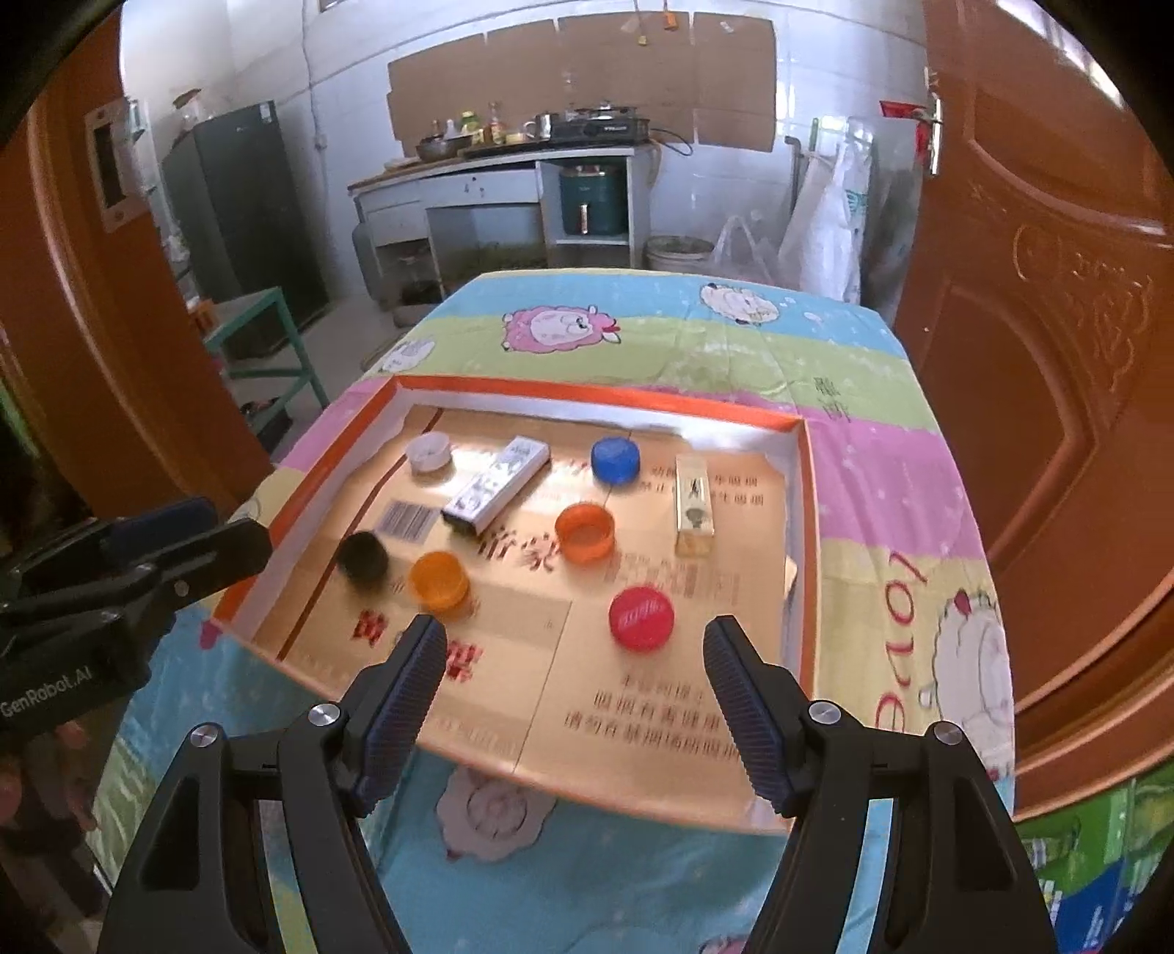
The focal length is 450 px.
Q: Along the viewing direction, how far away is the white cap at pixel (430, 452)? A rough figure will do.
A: 28 cm.
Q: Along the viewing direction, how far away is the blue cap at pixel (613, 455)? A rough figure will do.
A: 26 cm.
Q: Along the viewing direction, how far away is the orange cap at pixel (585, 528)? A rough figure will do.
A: 23 cm.
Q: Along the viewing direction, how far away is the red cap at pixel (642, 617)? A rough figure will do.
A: 19 cm.
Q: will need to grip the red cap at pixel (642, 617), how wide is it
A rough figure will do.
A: 3 cm.
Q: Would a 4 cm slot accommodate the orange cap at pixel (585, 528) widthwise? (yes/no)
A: Yes.
